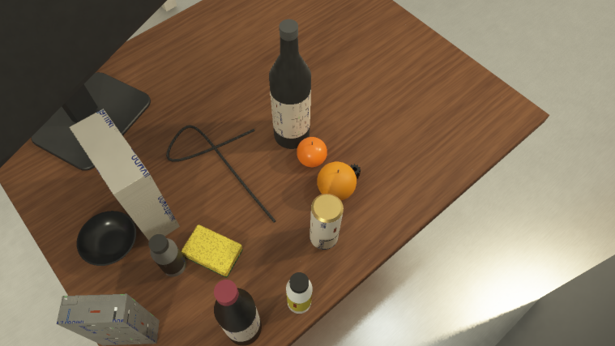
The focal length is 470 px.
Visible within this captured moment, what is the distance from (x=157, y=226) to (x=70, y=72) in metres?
0.35

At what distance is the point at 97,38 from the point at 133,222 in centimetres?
37.1

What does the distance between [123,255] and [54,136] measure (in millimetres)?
335

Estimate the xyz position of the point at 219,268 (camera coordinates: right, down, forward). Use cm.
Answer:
(-15.6, 16.9, 82.7)

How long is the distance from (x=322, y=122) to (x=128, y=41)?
1.710 ft

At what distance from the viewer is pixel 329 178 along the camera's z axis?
0.87m

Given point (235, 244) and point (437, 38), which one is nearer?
point (235, 244)

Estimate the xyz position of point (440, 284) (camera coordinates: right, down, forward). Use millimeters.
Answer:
(424, 355, 1506)

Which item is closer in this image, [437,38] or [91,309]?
[91,309]

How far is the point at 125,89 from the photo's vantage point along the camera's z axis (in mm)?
1042

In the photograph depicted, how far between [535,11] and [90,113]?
1.95 metres

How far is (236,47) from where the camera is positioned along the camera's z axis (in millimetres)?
1121

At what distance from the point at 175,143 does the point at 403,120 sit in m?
0.49

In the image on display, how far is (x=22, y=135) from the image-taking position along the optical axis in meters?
0.85

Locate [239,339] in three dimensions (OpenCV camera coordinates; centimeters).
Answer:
(-10.7, 26.1, 73.4)

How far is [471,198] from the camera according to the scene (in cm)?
165.9

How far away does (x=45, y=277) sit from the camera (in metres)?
1.50

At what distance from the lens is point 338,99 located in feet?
3.44

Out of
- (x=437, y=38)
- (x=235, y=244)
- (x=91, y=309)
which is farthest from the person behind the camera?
(x=437, y=38)

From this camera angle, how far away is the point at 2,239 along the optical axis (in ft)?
5.12

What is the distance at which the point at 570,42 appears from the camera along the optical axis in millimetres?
2030

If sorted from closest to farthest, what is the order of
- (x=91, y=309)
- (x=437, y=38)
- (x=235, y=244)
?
(x=91, y=309), (x=235, y=244), (x=437, y=38)
